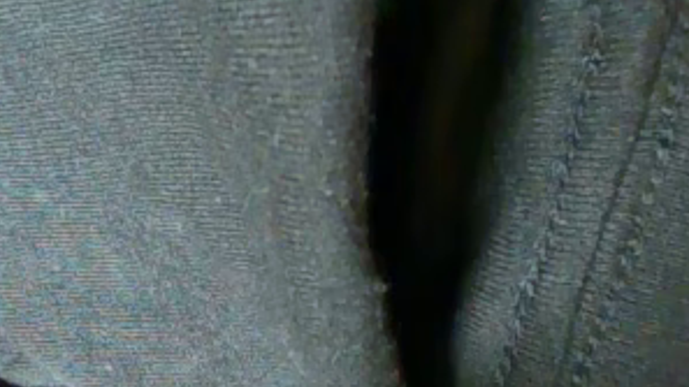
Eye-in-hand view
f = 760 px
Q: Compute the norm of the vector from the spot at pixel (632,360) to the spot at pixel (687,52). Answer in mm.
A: 33
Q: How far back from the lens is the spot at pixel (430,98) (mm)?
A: 84
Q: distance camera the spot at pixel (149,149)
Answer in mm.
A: 94
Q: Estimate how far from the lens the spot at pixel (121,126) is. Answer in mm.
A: 95
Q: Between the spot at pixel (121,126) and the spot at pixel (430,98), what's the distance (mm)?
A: 39
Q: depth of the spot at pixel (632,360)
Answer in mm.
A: 82
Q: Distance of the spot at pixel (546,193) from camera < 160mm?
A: Yes.
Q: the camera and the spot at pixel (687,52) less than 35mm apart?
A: No.
